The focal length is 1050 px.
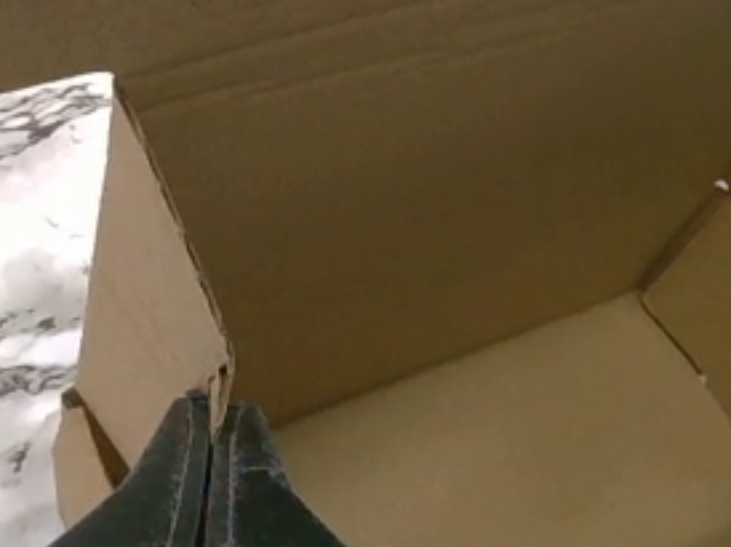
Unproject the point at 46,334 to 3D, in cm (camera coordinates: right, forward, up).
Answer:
(-8.0, 25.5, -1.5)

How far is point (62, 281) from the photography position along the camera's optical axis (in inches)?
10.38

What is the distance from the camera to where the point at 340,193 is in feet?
0.577

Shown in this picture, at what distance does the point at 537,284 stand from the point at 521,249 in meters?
0.026

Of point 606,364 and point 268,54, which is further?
point 606,364

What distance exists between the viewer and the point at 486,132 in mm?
183

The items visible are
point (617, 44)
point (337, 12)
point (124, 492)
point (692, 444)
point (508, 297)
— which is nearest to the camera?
point (124, 492)

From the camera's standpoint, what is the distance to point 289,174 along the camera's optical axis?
163 millimetres

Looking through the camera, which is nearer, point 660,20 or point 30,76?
point 30,76

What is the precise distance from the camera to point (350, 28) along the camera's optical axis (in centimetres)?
14.1

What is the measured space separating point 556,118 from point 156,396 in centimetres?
8.6

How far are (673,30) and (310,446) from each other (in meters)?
0.128

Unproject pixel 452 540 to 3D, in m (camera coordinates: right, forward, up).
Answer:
(0.021, 0.253, -0.064)

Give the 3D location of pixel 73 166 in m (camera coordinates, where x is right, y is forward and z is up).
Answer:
(-0.081, 0.284, 0.029)

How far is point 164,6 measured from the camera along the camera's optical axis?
0.396 feet

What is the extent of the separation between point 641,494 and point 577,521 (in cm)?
2.0

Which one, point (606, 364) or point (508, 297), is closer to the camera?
point (508, 297)

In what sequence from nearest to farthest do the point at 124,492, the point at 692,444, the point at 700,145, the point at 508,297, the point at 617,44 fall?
the point at 124,492 → the point at 617,44 → the point at 700,145 → the point at 508,297 → the point at 692,444

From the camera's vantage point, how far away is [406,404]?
0.269 metres

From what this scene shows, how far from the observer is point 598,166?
21.8 cm

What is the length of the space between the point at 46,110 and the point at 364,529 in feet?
0.480

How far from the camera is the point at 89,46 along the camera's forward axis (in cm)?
12.0
